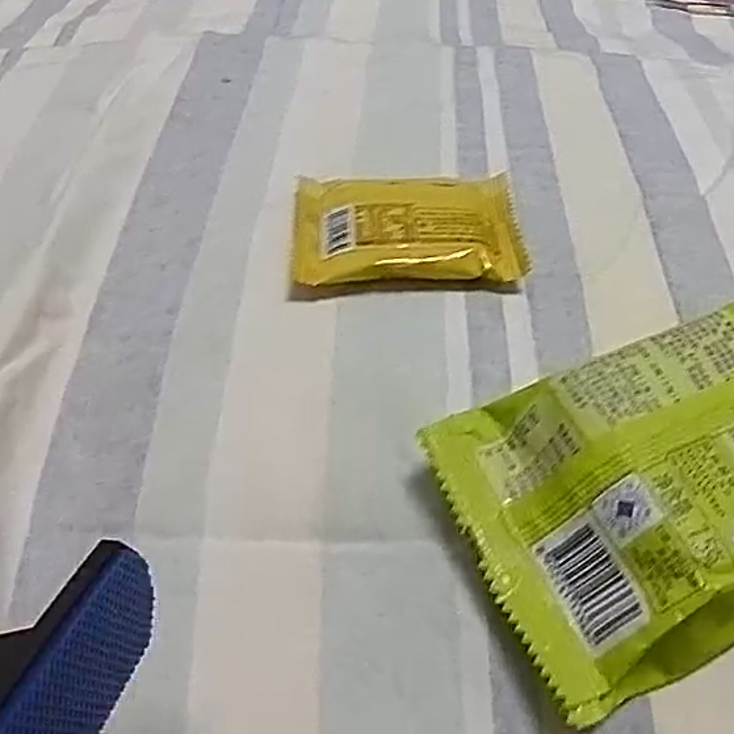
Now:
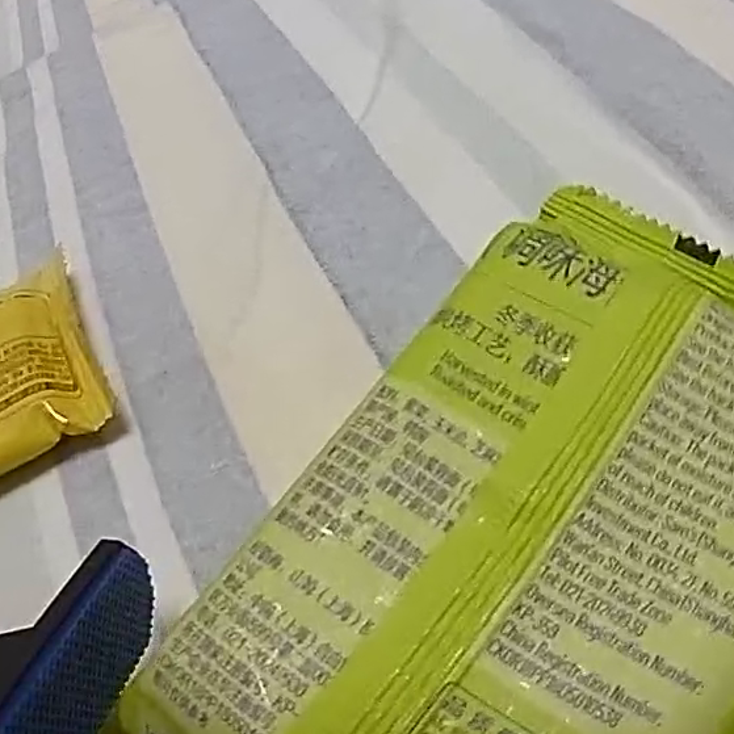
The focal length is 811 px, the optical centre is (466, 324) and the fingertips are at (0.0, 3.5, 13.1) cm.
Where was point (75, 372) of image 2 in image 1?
[499, 245]
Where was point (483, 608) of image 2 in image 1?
[732, 415]
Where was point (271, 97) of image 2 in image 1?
[650, 151]
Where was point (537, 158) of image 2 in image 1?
out of view
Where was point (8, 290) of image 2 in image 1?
[460, 181]
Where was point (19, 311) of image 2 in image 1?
[470, 196]
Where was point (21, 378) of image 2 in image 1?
[468, 232]
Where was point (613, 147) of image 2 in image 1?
out of view
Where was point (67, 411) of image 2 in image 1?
[492, 262]
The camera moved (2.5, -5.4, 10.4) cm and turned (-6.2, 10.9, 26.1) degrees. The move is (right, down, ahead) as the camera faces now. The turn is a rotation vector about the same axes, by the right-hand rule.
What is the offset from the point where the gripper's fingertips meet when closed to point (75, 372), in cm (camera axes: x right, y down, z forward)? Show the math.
Match in image 1: (499, 245)
Lens distortion: too large to triangulate
Depth by eye ≈ 15.0 cm
Right of the camera ≈ -7.9 cm
Down from the camera ≈ 1.0 cm
From the fingertips = (right, down, depth) - fingertips = (-7.9, 1.0, 15.0) - (0.0, 3.5, 13.1) = (-7.9, -2.5, 1.9) cm
Is that point where the fingertips would close? no
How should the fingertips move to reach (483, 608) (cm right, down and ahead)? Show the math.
Match in image 1: (732, 415)
Lens distortion: small
Without the rotation = (732, 415) rotated by (6.2, -10.9, -26.1) degrees = (567, 241)
Parallax in y = 241 - 608 = -367 px
Pixels from centre = 241 - 324 = -83 px
Depth = (focal length × move down - pixels from centre × move ahead) / parallax = (811 × (-5.4) - (-83) × 10.4) / (-367) = (-4379.4 - (-863.2)) / (-367) = -3516.2 / (-367) = 9.6 cm
Right of the camera = (x - centre x) × depth / focal length = (483 - 466) × 9.6 / 811 = 0.2 cm
Down from the camera = (y - centre y) × depth / focal length = (608 - 324) × 9.6 / 811 = 3.4 cm
From the fingertips = (right, down, depth) - fingertips = (0.2, 3.4, 9.6) - (0.0, 3.5, 13.1) = (0.2, -0.1, -3.5) cm
Is that point where the fingertips would close? maybe
